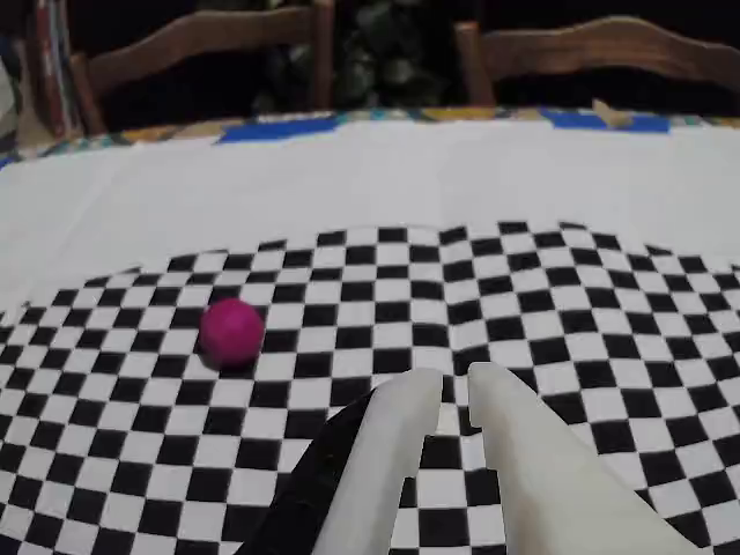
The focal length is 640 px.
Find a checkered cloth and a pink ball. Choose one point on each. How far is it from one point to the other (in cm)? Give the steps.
Checkered cloth: pixel (137, 450), depth: about 26.4 cm
Pink ball: pixel (232, 328), depth: about 30.0 cm
Difference in the image plane: about 7.1 cm
Depth difference = 30.0 - 26.4 = 3.6 cm
Straight-line distance = sqrt(difference in the image plane^2 + depth difference^2) = sqrt(7.1^2 + 3.6^2) = 8.0 cm
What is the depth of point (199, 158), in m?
0.535
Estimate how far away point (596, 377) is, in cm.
29.8
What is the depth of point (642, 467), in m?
0.252
